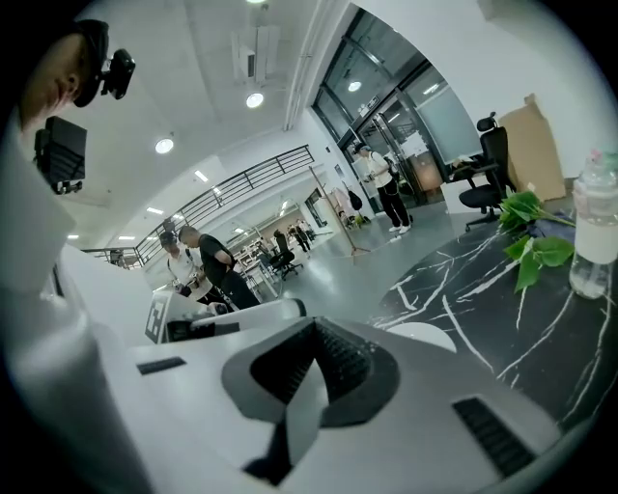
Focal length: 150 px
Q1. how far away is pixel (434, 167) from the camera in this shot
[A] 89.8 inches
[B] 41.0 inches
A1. A

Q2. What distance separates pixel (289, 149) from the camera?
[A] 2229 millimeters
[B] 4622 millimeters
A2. B

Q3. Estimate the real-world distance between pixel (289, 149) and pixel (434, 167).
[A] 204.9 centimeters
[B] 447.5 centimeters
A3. B

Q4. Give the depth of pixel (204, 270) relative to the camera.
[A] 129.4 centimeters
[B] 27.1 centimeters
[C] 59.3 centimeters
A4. A

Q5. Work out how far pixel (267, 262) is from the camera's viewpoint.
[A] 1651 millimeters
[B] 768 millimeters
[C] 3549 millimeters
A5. C

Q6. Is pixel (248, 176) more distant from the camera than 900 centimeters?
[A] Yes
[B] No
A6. B

